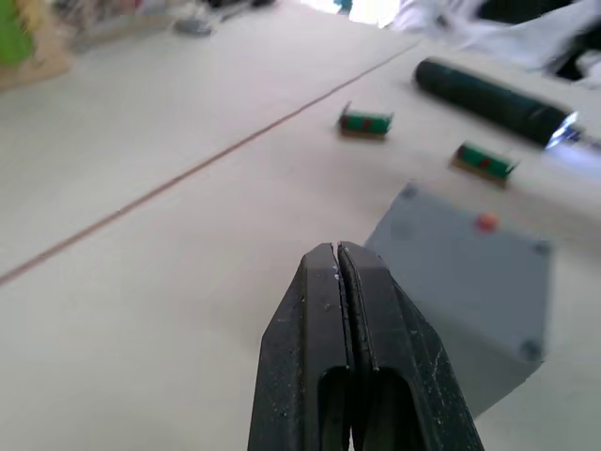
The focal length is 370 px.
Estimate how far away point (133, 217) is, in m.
0.230
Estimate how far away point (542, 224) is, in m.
0.283
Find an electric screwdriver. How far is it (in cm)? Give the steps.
Position in the image: (498, 102)
Edge pixels: (414, 74), (563, 131)
Apparent size = √((563 − 414)² + (131 − 74)²) = 160 px
Physical size ≈ 16.6 cm
Distance = focal length × physical size / apparent size = 370 × 16.6 / 160 = 38.4 cm
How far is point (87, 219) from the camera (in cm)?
22.3
